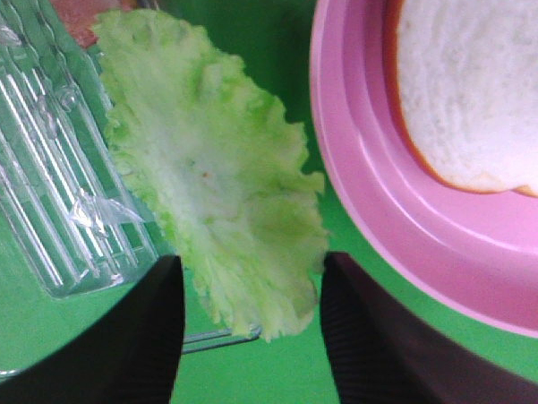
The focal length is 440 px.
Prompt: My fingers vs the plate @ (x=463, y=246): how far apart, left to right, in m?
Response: right: 0.09 m

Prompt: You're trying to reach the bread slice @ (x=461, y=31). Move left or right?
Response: right

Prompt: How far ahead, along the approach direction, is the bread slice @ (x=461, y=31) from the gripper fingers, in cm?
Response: 4 cm

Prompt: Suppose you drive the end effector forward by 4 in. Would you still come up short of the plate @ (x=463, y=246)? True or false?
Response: false

